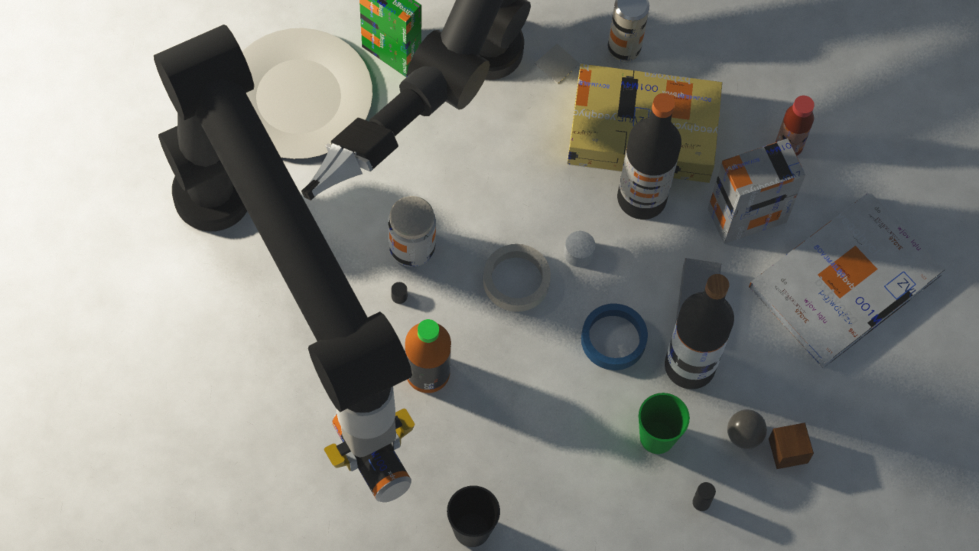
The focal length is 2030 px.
How much distance separates the camera from the cup at (x=473, y=514)? Give it in feet. 9.4 ft.
Compute the depth of the cap at (x=399, y=292) in camera coordinates. Give it in feet. 9.7 ft.
20 ft — is the spot at pixel (x=600, y=179) closer than that to the camera? Return a boolean. True
Compute the norm of the vector from the cup at (x=473, y=514) to the ball at (x=746, y=428). Give it in feet. 1.3 ft.
Camera-to-ball at (x=746, y=428) range? Give it in feet. 9.4 ft.
i need the depth for the spot at pixel (x=958, y=531)
Give it in feet. 9.5 ft.
Please tell me the depth of the spot at pixel (x=926, y=223) as seen from the camera. Give it in feet. 10.1 ft.
Distance from the cap at (x=399, y=292) to the spot at pixel (x=884, y=224)? Give it in feet. 2.4 ft.
